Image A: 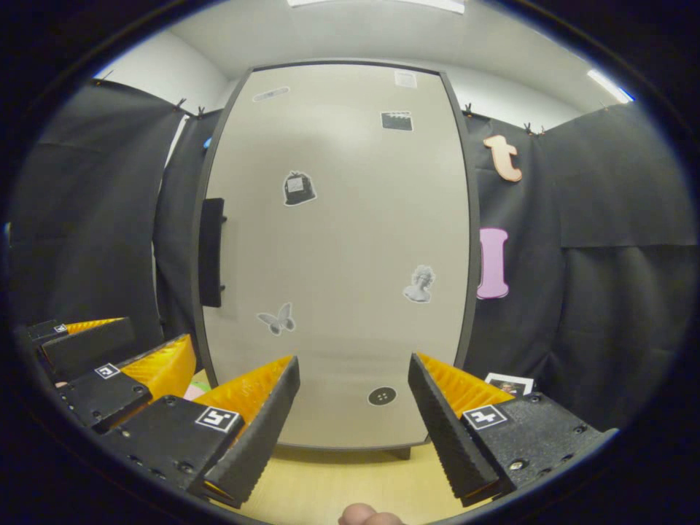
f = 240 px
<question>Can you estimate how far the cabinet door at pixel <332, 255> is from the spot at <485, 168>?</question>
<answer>952 mm.</answer>
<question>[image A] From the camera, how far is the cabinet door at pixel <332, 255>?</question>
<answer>242 mm.</answer>
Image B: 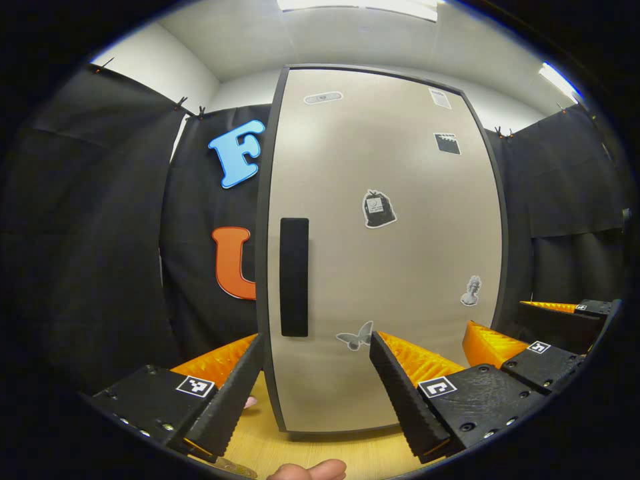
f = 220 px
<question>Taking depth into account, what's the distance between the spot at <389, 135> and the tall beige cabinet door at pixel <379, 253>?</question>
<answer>174 mm.</answer>
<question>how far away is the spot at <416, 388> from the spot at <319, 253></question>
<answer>181 mm.</answer>
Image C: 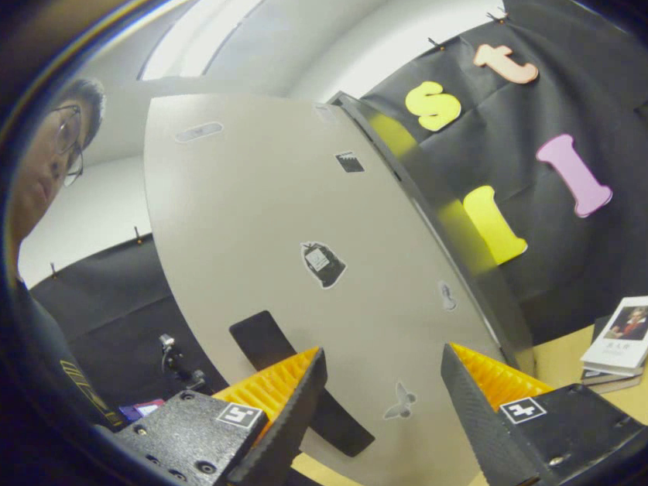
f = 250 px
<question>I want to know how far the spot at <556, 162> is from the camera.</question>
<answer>488 mm.</answer>
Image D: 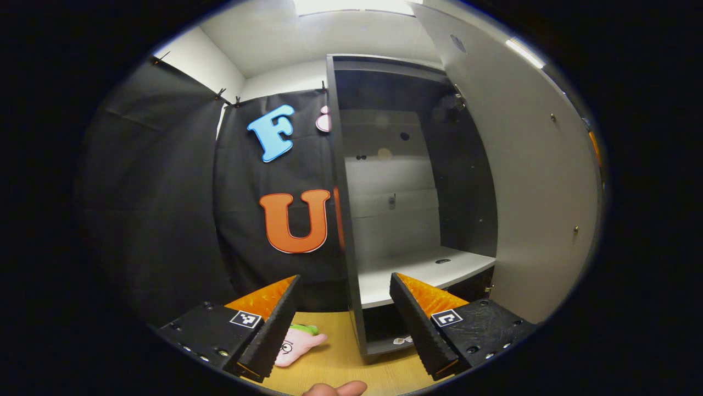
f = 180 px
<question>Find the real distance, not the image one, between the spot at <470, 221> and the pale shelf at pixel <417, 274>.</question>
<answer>226 mm.</answer>
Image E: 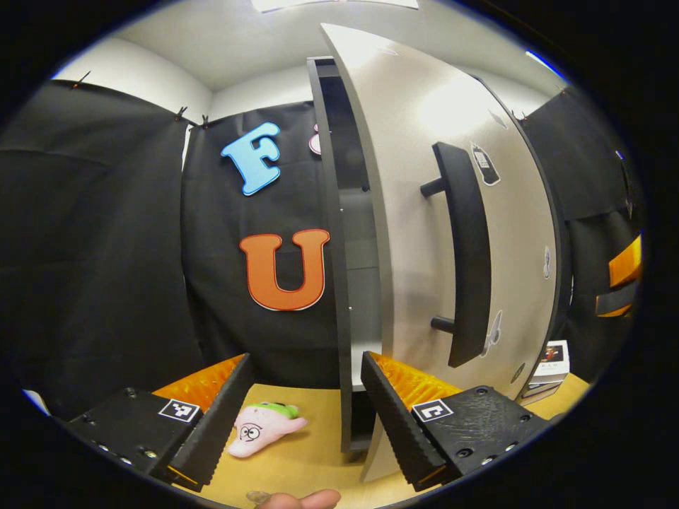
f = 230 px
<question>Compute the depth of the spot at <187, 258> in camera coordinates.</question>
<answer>733 mm.</answer>
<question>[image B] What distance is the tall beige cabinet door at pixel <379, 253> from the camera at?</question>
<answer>228 mm.</answer>
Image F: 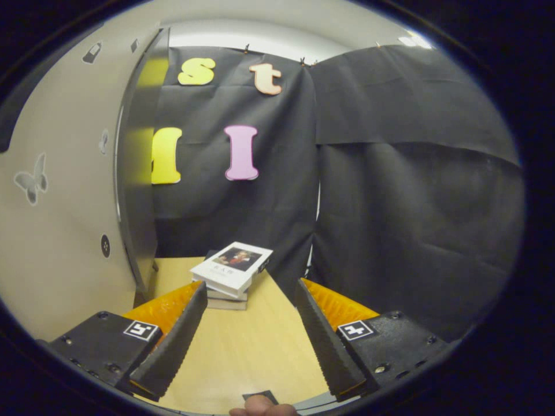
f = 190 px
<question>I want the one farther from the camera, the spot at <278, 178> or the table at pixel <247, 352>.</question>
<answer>The spot at <278, 178>.</answer>
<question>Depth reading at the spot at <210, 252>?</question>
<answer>620 mm.</answer>
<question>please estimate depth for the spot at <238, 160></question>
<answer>827 mm.</answer>
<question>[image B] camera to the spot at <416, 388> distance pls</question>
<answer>67 mm.</answer>
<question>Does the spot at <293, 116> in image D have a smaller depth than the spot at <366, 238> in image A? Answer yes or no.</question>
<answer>No.</answer>
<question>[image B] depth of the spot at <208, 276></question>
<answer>721 mm.</answer>
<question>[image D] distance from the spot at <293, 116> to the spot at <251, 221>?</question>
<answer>628 mm.</answer>
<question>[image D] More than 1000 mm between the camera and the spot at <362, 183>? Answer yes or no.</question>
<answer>No.</answer>
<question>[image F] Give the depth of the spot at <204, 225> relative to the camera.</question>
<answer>795 mm.</answer>
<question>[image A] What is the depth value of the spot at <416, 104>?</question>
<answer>262 mm.</answer>
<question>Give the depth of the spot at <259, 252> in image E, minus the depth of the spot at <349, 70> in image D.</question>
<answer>412 mm.</answer>
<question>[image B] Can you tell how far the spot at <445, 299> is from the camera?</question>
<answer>219 mm.</answer>
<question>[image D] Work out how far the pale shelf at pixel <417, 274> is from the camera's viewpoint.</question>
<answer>345 mm.</answer>
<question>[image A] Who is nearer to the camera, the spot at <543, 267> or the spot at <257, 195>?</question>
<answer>The spot at <257, 195>.</answer>
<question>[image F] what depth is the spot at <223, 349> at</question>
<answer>293 mm.</answer>
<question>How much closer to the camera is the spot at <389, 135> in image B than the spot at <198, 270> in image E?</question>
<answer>493 mm.</answer>
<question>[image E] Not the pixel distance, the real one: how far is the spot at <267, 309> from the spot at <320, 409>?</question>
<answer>418 mm.</answer>
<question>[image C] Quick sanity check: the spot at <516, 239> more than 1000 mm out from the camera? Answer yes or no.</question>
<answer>No.</answer>
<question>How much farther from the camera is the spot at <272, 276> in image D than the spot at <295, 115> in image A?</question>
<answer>434 mm.</answer>
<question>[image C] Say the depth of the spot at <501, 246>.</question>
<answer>661 mm.</answer>
